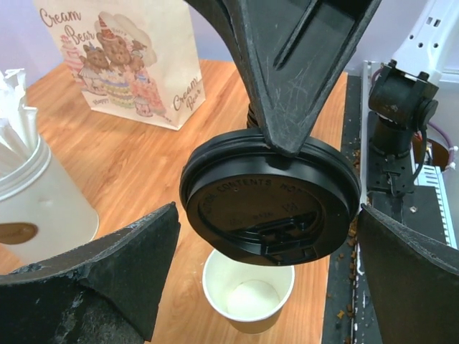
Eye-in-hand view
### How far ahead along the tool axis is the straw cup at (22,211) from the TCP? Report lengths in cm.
approximately 9.5cm

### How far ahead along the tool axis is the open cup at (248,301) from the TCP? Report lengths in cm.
approximately 3.2cm

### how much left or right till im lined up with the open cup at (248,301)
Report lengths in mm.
25mm to the left

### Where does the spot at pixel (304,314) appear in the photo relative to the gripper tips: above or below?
below

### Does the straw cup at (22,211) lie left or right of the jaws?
left

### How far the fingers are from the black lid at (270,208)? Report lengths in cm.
approximately 1.3cm

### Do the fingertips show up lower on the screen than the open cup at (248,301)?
no

